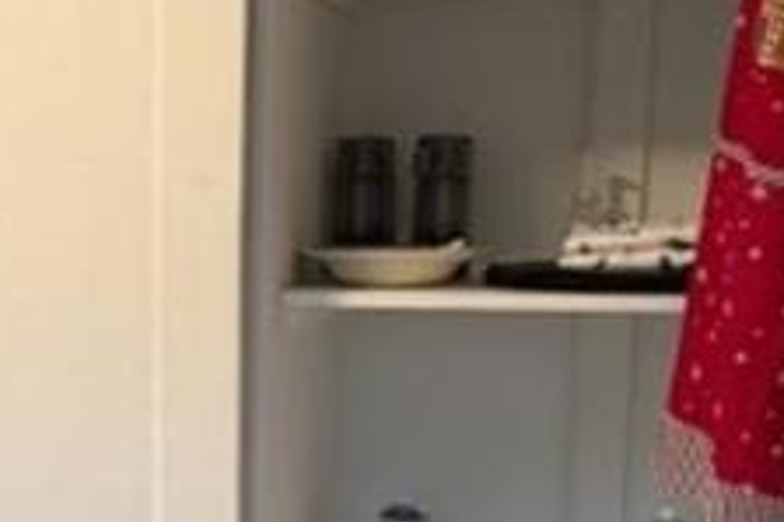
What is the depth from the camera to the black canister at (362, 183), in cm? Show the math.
Edges: (363, 133), (361, 248)
Actual size parallel to the image plane ≈ 17.5 cm
Size in pixels = √((363 − 361)² + (248 − 133)²) = 115 px
Focal length ≈ 1820 px
Distance from the camera = focal length × actual size / size in pixels = 1820 × 17.5 / 115 = 277.0 cm
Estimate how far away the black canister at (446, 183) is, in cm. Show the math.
Edges: (442, 132), (442, 245)
Actual size parallel to the image plane ≈ 17.5 cm
Size in pixels = 245 − 132 = 113 px
Distance from the camera = focal length × actual size / size in pixels = 1820 × 17.5 / 113 = 281.9 cm
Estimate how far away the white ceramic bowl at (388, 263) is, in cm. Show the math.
Edges: (310, 266), (470, 259)
Actual size parallel to the image plane ≈ 23.0 cm
Size in pixels = √((470 − 310)² + (266 − 259)²) = 160 px
Distance from the camera = focal length × actual size / size in pixels = 1820 × 23.0 / 160 = 261.6 cm
